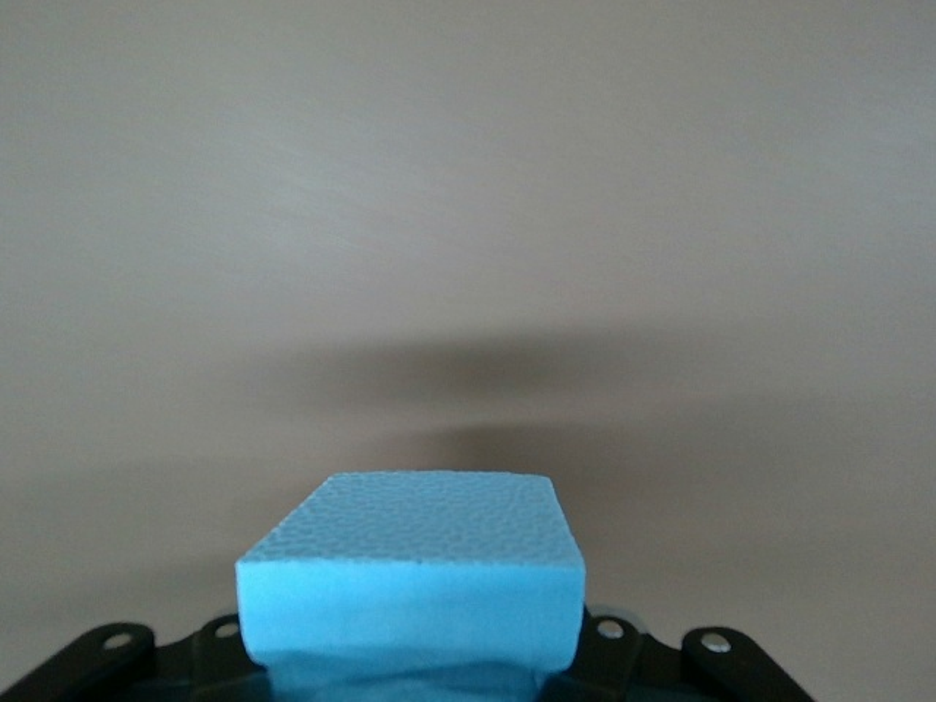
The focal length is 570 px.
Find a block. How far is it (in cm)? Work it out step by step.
Position in the image: (398, 574)
Opposite edges: (237, 589), (583, 563)
Span in pixels = √((583 − 237)² + (589 − 563)²) = 347 px
Physical span ≈ 5.9 cm
Depth = focal length × physical span ÷ span in pixels = 570 × 5.9 ÷ 347 = 9.7 cm
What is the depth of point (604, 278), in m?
0.274
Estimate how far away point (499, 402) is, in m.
0.278
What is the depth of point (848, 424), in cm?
29.9
